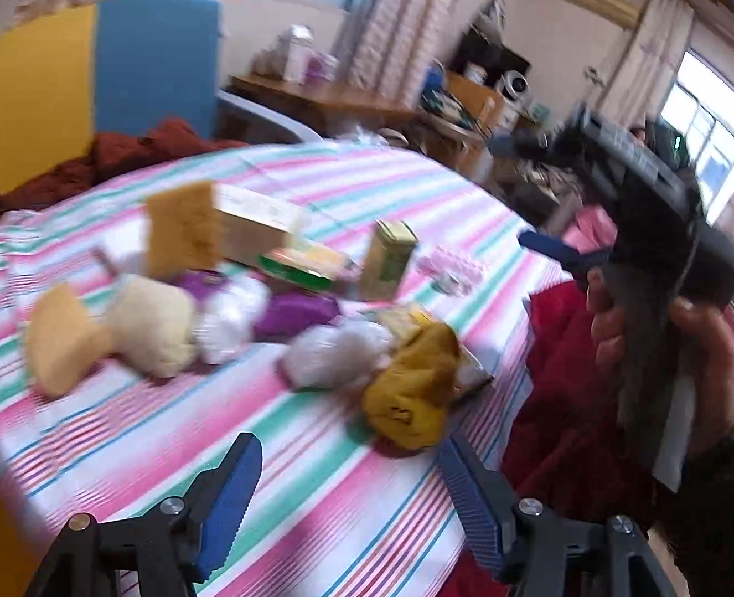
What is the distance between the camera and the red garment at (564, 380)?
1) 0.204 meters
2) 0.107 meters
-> 1
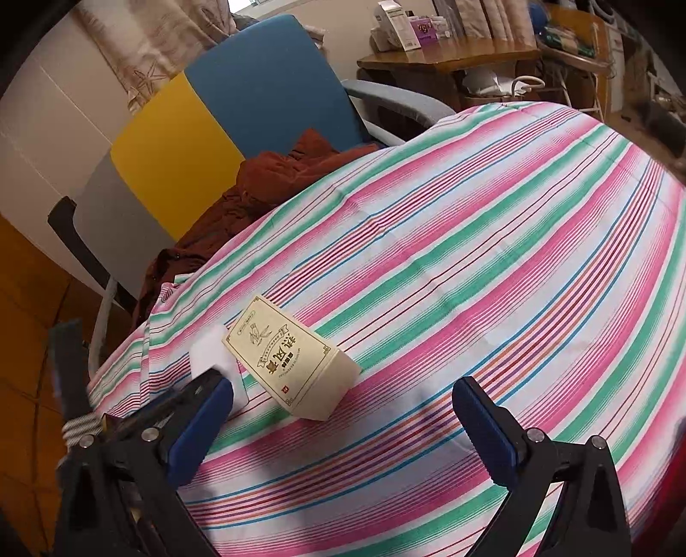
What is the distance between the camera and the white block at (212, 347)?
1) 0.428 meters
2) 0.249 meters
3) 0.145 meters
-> 2
